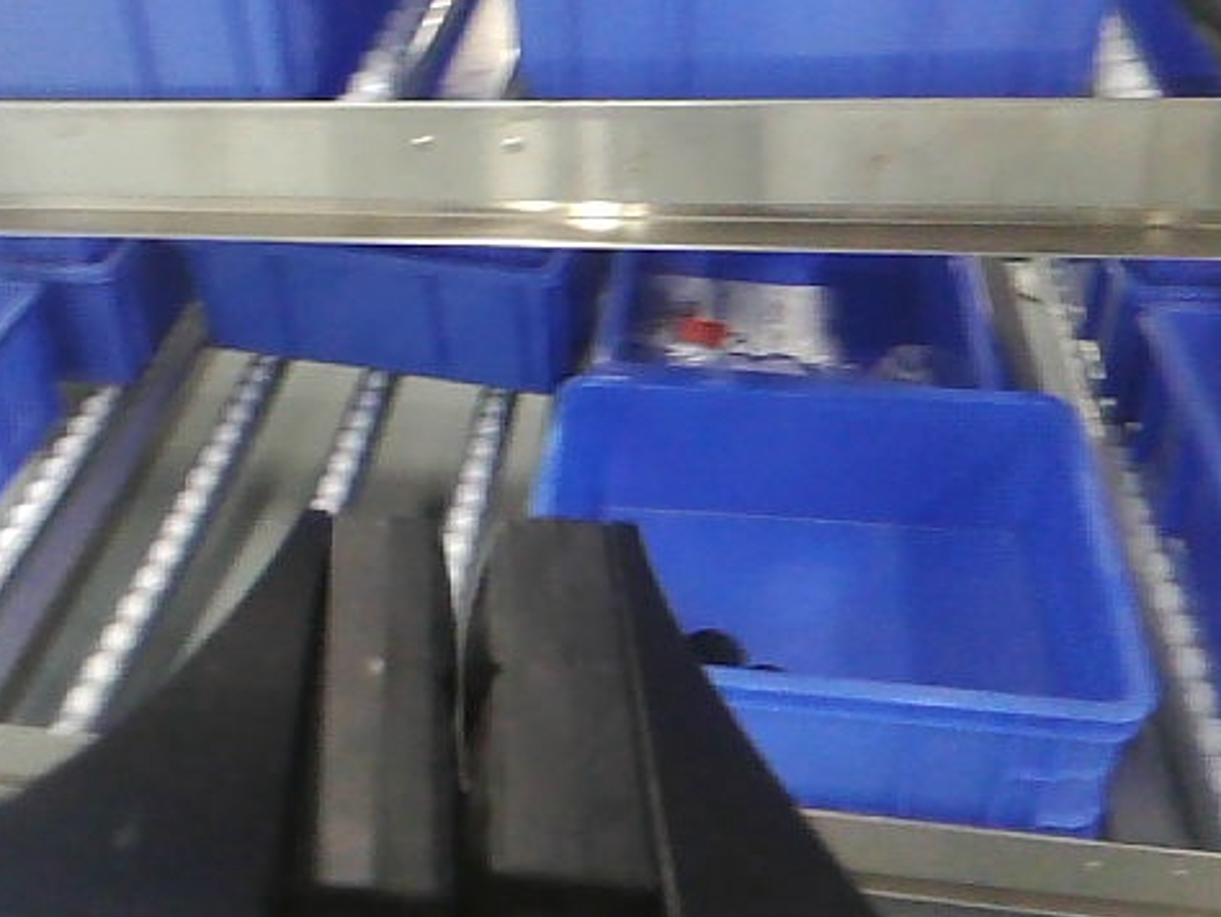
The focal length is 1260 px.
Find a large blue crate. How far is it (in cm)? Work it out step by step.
Position in the image: (908, 560)
Edge pixels: (833, 807), (856, 388)
Size in the image = sqrt((856 - 833)^2 + (807 - 388)^2) = 420 px
True size ≈ 37.8 cm
Distance = focal length * true size / size in the image = 1260 * 37.8 / 420 = 113.4 cm
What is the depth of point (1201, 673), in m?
1.060
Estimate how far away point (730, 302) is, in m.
1.412
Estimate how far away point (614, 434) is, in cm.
122.6
